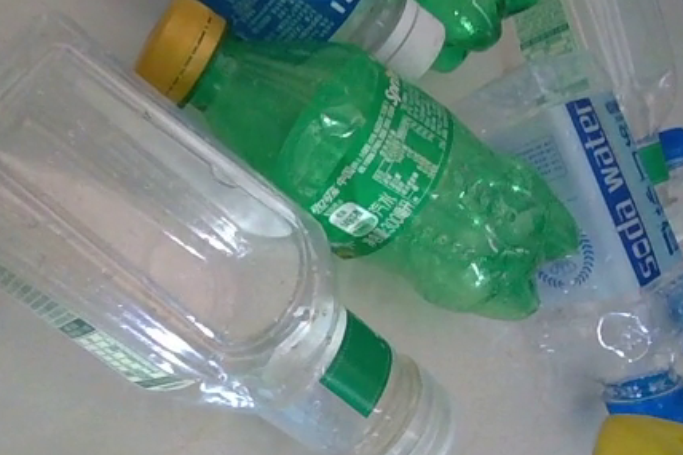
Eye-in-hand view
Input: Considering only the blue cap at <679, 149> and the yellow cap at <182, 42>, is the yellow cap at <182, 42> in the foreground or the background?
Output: the foreground
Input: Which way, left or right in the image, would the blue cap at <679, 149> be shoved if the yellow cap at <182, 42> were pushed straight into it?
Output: right
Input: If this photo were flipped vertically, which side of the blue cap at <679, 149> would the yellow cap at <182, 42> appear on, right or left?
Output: left
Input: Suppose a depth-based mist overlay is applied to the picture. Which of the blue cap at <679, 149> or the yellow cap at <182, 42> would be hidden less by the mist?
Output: the yellow cap
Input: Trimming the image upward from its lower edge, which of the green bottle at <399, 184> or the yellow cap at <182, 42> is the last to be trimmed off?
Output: the yellow cap
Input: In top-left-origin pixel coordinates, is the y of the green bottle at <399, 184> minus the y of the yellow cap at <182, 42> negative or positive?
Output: positive
